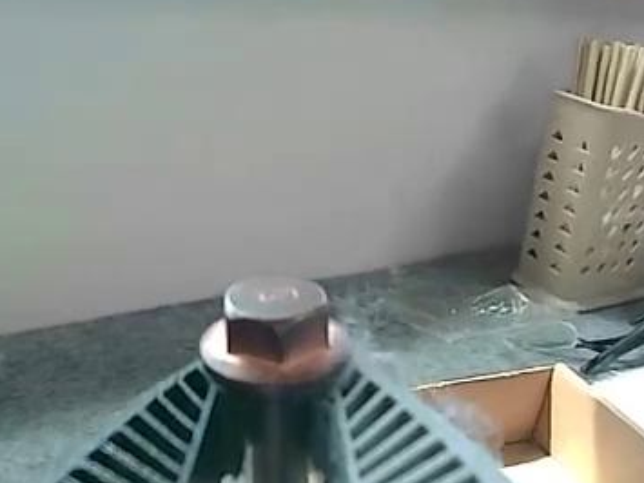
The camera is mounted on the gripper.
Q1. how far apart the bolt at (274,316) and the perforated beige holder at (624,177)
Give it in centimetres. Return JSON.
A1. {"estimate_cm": 53.7}

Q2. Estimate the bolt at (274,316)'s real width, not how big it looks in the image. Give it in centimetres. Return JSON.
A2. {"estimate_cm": 1.6}

